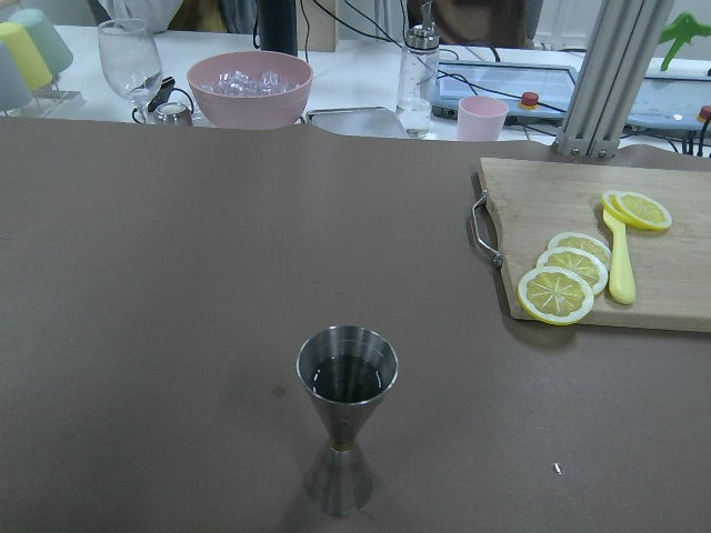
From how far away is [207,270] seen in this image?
457 mm

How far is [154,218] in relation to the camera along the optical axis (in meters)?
0.51

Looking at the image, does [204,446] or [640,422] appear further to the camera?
[640,422]

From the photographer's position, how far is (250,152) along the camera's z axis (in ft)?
2.01

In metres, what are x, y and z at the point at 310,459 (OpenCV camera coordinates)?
(-0.029, 0.120, 0.327)

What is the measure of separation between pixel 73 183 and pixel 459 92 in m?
0.68

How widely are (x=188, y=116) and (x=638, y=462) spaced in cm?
74.7

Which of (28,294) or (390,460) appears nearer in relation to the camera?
(390,460)

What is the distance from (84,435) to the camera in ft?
1.09

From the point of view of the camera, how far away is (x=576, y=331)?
418mm

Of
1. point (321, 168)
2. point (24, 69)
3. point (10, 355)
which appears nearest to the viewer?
point (10, 355)

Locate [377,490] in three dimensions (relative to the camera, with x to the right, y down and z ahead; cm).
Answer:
(1.3, 13.4, 31.4)

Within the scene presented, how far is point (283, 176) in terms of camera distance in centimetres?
57.8

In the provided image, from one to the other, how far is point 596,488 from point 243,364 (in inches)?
9.76

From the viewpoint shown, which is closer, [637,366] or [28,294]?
[637,366]

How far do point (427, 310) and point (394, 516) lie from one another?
0.565ft

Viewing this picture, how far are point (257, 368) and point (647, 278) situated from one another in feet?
1.10

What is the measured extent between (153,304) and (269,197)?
0.583 feet

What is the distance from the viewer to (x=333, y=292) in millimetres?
441

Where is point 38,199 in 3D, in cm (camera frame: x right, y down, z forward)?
(-32.5, -7.2, 52.8)

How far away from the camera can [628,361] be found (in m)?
0.40

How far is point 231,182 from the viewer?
56.5cm

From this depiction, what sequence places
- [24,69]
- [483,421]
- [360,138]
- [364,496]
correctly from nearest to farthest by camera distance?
1. [364,496]
2. [483,421]
3. [360,138]
4. [24,69]
